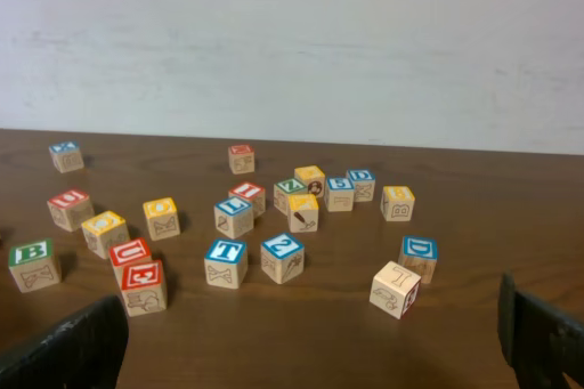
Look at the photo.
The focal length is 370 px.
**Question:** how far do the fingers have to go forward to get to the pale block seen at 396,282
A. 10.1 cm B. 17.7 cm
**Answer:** B

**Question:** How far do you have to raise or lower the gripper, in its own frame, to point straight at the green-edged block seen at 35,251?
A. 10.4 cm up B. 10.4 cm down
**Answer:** B

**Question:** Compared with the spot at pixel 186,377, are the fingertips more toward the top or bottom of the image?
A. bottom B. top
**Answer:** B

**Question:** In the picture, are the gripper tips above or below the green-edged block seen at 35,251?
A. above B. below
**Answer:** B

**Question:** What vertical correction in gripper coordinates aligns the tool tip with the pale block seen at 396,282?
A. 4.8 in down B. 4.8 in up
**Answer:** A

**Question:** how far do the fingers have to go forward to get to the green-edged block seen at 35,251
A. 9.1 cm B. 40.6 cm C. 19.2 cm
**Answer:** C

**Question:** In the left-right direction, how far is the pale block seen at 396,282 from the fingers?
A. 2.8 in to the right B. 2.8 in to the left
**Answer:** A

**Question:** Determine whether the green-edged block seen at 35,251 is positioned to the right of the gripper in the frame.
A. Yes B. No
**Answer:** B

